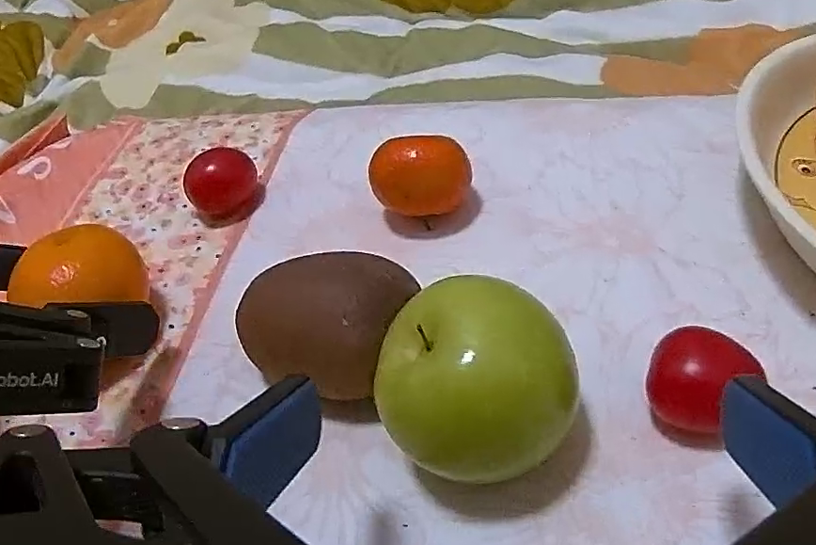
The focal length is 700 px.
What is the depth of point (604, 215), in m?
0.27
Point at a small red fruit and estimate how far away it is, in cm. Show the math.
Location: (691, 367)
Edge pixels: (658, 420), (731, 339)
Size in the image = √((731 − 658)² + (420 − 339)²) = 109 px
True size ≈ 3.1 cm
Depth = focal length × true size / size in the image = 700 × 3.1 / 109 = 19.9 cm
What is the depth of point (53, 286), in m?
0.21
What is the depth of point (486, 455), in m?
0.17
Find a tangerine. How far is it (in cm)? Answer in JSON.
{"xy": [80, 264], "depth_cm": 21.6}
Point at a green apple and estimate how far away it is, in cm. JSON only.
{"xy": [477, 376], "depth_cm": 16.4}
